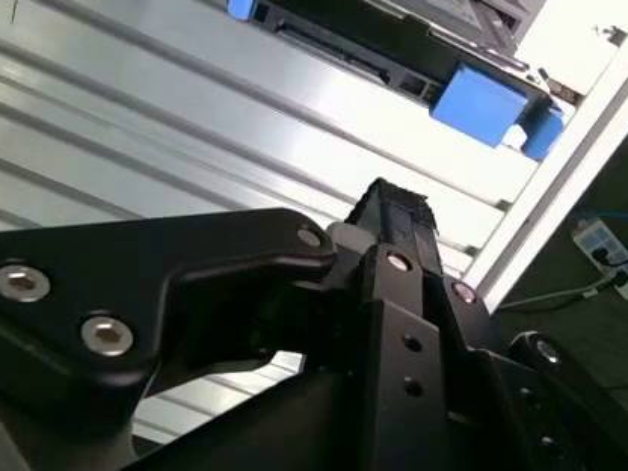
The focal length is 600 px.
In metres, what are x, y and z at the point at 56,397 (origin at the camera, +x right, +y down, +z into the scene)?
(-0.030, 0.019, 0.070)

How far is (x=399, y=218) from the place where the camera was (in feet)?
0.504

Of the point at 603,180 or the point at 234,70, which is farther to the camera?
the point at 603,180

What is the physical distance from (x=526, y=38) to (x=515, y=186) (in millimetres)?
94

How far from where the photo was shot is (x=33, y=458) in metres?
0.069

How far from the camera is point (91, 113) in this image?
0.383 meters

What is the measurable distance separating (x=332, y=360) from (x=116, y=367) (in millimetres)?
48

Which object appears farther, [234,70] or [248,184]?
[248,184]

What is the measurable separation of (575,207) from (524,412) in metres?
1.293

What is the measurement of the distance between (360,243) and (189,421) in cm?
42.7

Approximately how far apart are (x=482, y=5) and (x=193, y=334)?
0.239 meters

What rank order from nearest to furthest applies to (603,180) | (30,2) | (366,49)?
(366,49), (30,2), (603,180)

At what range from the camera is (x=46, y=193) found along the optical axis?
0.416 meters

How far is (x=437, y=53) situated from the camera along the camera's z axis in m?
0.192

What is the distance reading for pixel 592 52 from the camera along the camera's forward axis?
1.091ft

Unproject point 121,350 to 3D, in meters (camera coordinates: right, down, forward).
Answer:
(-0.023, 0.014, 0.073)

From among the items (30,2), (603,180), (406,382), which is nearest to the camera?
(406,382)

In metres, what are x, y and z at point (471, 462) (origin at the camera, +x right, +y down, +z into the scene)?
(0.023, 0.034, 0.086)

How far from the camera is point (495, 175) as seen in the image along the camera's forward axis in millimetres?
378

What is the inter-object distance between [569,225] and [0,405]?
4.444 ft

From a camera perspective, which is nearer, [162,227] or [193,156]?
[162,227]

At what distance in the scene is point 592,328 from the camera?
141.9 centimetres

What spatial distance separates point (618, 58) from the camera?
332mm
